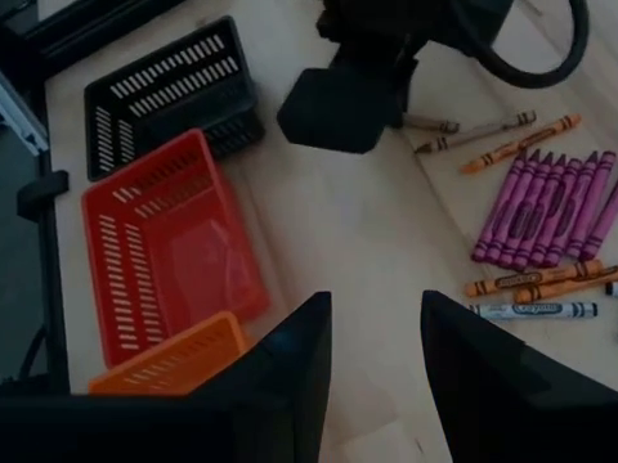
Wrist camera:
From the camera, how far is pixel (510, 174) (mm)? 289 mm.
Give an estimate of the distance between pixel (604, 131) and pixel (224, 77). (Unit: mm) 326 mm.
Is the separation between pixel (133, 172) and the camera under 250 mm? No.
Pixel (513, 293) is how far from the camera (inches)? 10.5 in.
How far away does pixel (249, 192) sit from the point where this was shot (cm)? 36.5 cm.
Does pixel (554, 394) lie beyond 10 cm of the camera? No.
